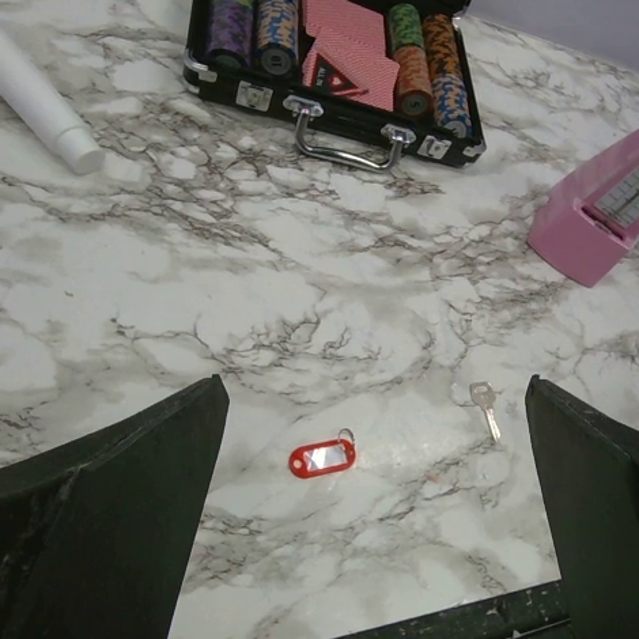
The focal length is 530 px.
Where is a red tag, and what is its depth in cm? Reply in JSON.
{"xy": [310, 461], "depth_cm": 37.6}
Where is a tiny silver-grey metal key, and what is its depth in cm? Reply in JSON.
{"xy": [483, 394], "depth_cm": 46.7}
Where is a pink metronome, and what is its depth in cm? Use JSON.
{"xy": [607, 203], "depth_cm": 52.8}
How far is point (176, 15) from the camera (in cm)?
50.4
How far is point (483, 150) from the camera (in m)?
0.559
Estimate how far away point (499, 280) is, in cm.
53.6
